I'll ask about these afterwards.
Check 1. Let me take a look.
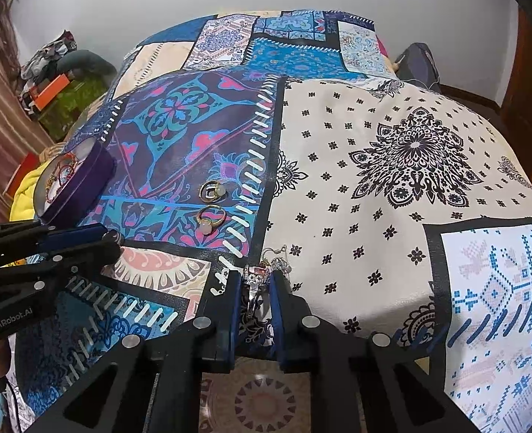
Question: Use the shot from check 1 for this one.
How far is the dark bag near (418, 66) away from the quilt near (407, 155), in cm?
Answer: Approx. 134.8 centimeters.

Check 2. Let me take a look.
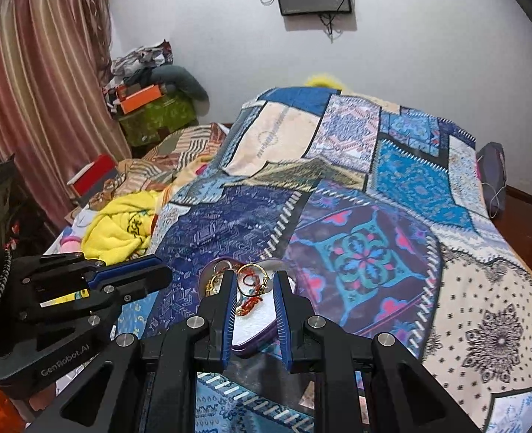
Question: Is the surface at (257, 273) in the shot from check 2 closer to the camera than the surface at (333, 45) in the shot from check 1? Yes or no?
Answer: Yes.

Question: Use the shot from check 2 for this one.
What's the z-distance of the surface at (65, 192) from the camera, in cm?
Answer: Approx. 119.1 centimeters.

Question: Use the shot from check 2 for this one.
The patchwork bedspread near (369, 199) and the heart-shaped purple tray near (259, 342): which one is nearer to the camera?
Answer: The heart-shaped purple tray.

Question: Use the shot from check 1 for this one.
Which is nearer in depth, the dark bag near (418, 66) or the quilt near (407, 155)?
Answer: The quilt.

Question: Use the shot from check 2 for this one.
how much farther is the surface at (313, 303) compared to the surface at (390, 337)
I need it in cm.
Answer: Approx. 16.3 centimeters.

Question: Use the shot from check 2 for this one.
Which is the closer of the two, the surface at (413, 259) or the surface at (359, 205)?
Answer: The surface at (413, 259).

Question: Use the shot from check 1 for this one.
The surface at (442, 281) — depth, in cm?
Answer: Approx. 6.5 centimeters.

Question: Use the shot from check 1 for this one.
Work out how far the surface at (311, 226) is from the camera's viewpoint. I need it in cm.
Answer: Approx. 14.0 centimeters.

